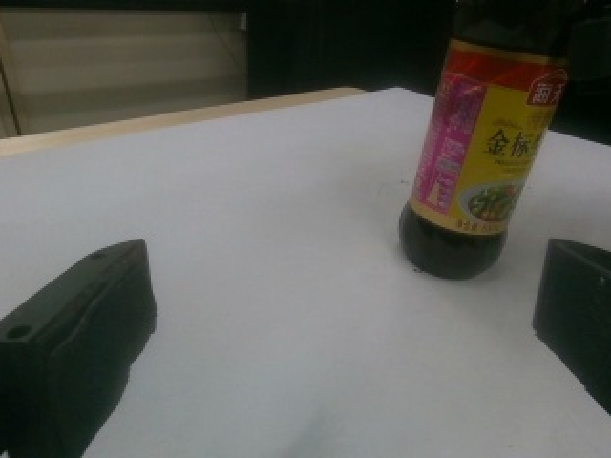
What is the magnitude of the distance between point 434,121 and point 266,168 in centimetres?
17.4

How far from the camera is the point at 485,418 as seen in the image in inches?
6.93

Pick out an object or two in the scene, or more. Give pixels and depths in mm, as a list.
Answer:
- bottle [478,161]: 220 mm

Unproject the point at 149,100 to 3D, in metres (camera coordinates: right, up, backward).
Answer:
(-0.607, 0.503, -1.605)

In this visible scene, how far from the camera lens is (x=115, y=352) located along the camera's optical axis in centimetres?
7.5

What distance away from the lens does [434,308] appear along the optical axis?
0.766 feet

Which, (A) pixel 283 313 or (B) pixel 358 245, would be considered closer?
(A) pixel 283 313

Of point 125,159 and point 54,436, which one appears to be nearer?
point 54,436

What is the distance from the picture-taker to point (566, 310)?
76 millimetres

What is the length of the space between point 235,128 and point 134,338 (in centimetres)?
39.4

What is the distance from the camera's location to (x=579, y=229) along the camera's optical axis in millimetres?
331

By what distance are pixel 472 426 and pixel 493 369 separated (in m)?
0.038

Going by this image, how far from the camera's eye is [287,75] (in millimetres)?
1529

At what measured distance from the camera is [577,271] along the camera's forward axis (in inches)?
2.84

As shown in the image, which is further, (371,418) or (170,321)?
(170,321)

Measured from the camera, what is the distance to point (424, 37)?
3.531 feet

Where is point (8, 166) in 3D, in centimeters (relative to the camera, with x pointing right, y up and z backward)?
(-23.6, 4.9, -32.5)

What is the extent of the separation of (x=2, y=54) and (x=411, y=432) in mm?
1500
